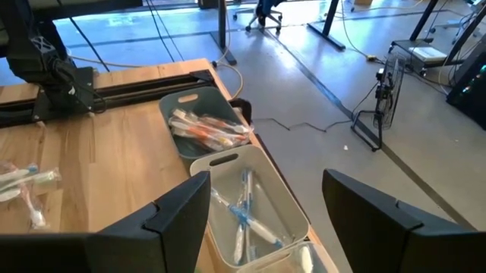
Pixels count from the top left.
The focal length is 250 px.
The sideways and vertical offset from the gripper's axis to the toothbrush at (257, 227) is 4 mm right and 219 mm down.
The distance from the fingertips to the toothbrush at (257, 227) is 312 mm.
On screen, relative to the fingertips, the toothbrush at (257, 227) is lower.
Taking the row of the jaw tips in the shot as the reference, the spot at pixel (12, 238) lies below it.
